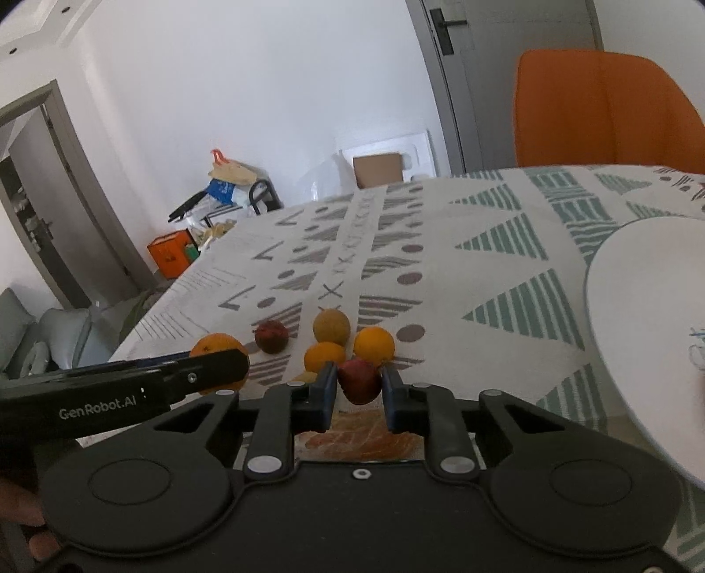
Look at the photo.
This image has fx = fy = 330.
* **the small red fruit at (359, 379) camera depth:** 5 in
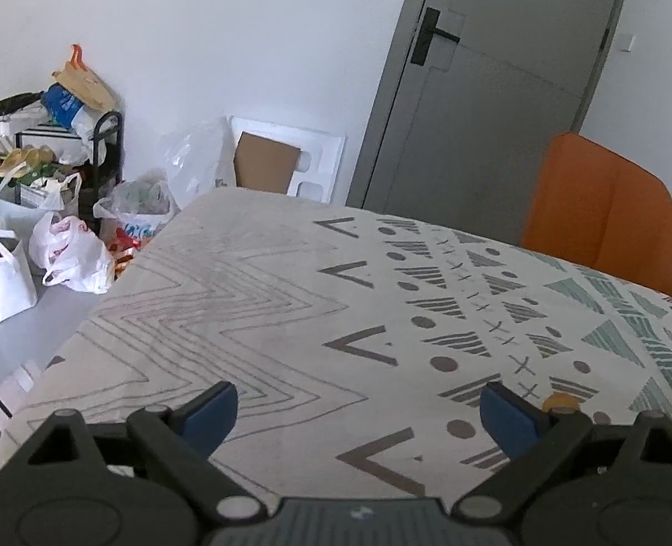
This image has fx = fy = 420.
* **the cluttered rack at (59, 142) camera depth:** 52 in
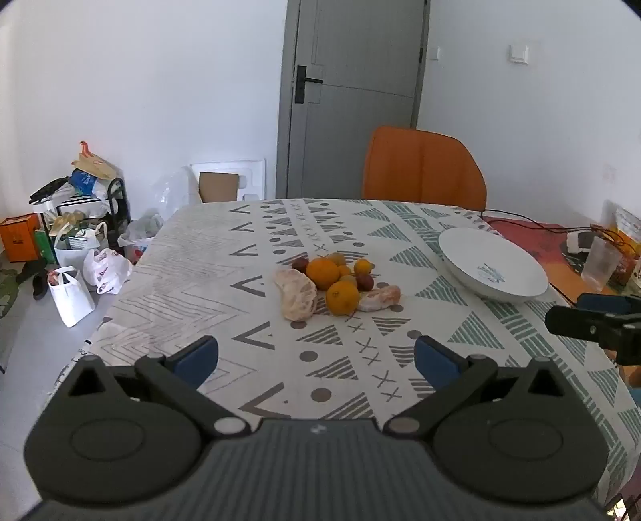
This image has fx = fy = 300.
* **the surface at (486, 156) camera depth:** 46 in
